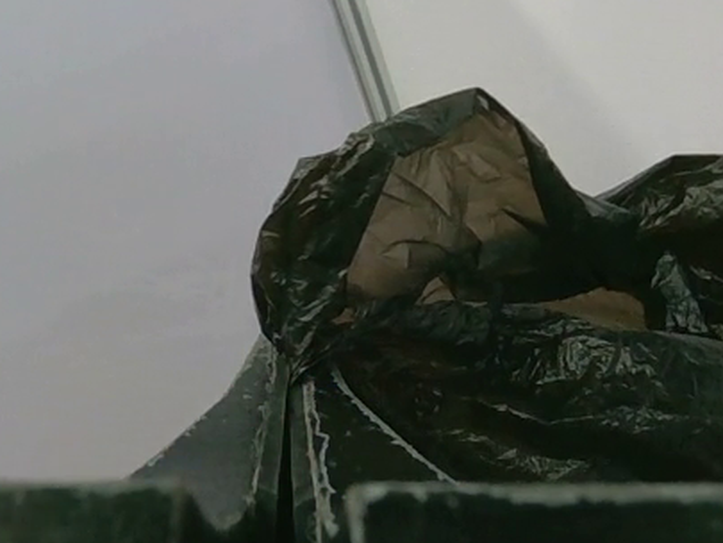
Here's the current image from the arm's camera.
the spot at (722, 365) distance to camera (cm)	15.2
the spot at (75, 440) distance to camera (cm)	88.4
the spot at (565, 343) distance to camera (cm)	15.0
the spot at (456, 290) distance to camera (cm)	15.0
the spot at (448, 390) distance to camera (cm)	14.9
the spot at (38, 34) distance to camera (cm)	77.0
